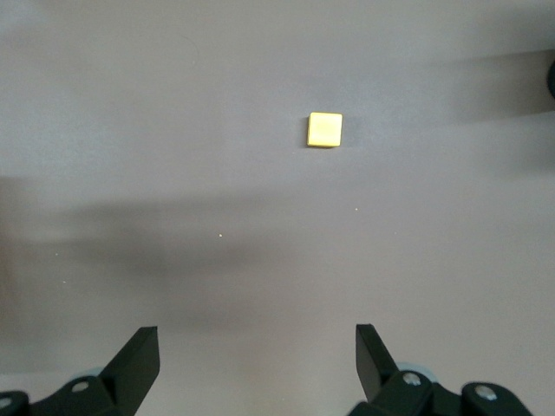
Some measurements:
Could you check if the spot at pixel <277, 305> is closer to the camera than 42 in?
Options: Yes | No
Yes
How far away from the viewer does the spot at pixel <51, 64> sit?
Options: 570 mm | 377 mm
570 mm
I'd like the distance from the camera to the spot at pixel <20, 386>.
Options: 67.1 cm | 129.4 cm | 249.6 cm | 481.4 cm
67.1 cm
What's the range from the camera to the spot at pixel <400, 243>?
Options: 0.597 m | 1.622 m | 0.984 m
0.597 m
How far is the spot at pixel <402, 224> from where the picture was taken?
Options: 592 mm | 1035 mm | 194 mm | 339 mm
592 mm
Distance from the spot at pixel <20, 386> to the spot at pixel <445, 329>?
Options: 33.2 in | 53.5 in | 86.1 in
33.2 in
